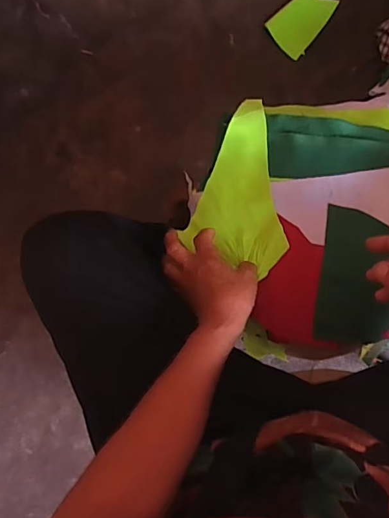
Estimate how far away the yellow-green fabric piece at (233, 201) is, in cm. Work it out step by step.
Endpoints: (259, 100), (190, 249)
True span ~ 21.4 cm
Span in pixels = sqrt((259 - 190)**2 + (249 - 100)**2) = 164 px
Focal length ~ 430 px
Depth = focal length * true span / span in pixels = 430 * 21.4 / 164 = 56.1 cm
